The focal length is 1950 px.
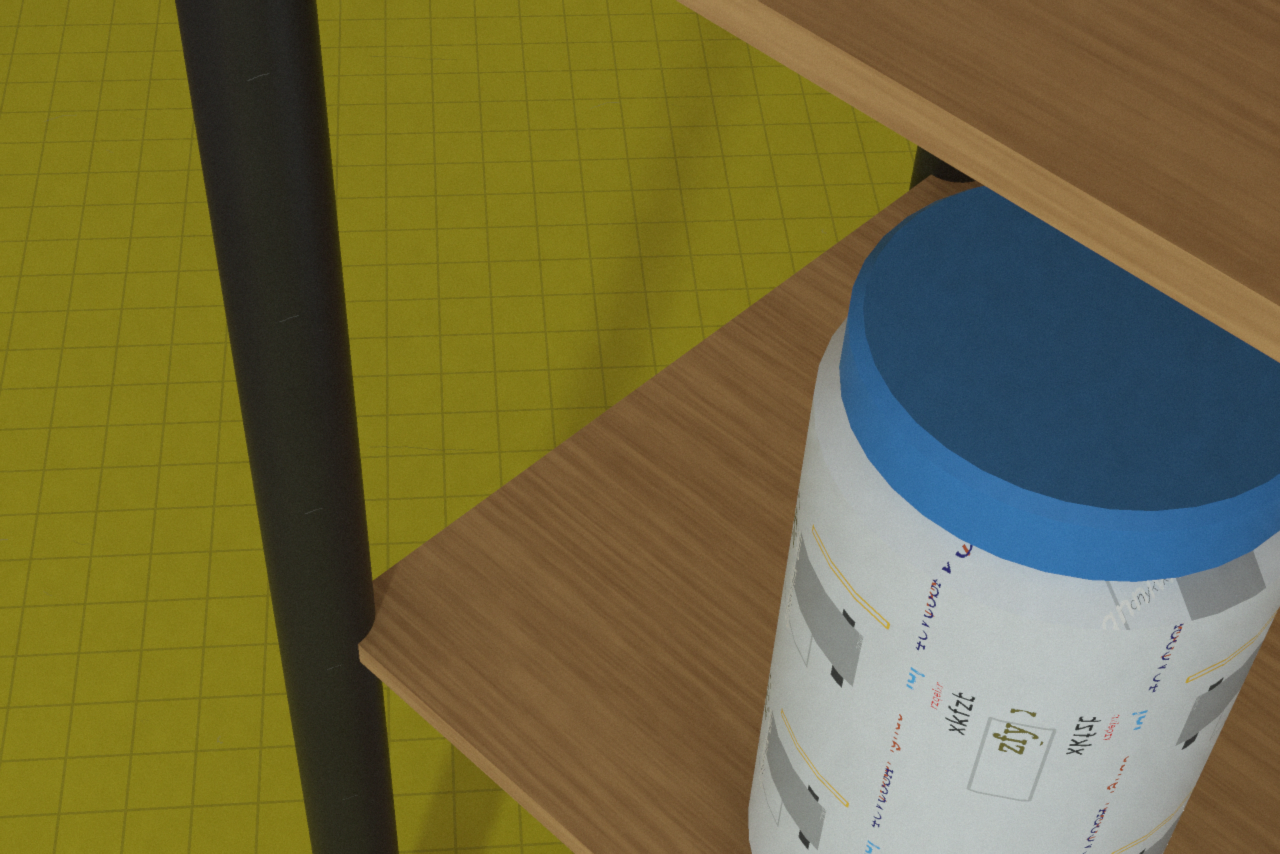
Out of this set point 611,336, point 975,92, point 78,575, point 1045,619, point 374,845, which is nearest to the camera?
point 975,92

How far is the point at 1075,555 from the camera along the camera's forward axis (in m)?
0.269

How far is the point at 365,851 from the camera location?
0.484m

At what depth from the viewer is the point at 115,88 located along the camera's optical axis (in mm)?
897

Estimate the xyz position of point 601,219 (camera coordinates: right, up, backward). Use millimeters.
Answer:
(-17, 90, -850)

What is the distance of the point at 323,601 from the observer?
40.7cm

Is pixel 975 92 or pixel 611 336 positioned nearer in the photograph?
pixel 975 92

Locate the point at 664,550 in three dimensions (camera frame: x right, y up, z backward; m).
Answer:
(0.006, -0.028, -0.445)

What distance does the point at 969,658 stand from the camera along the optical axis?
0.287 metres

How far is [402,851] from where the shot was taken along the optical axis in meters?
0.639

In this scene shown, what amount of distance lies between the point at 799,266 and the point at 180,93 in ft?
0.977

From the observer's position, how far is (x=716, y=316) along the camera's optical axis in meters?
0.813

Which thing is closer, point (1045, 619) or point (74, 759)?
point (1045, 619)

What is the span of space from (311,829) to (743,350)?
16.0 centimetres

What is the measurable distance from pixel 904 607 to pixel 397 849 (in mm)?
250

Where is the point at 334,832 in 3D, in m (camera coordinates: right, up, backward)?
(-0.074, -0.099, -0.476)

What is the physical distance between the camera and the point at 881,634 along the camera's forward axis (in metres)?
0.297

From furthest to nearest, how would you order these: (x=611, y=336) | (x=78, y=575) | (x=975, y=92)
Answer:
(x=611, y=336), (x=78, y=575), (x=975, y=92)

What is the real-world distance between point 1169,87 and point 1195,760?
0.142m

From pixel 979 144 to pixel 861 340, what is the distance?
2.98 inches

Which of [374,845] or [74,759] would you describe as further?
[74,759]

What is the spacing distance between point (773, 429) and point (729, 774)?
0.098m

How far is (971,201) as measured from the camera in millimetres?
305
